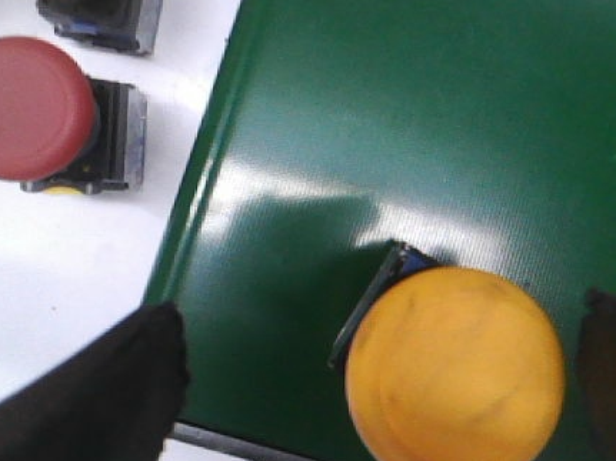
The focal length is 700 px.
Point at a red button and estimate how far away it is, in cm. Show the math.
Location: (19, 110)
Endpoints: (18, 37), (18, 180)
Size in pixels = 180 − 37 = 143 px
Actual size ≈ 3.7 cm
Depth = focal length × actual size ÷ size in pixels = 700 × 3.7 ÷ 143 = 18.1 cm
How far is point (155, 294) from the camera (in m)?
0.189
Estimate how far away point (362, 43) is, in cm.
19.6
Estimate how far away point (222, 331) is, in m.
0.189
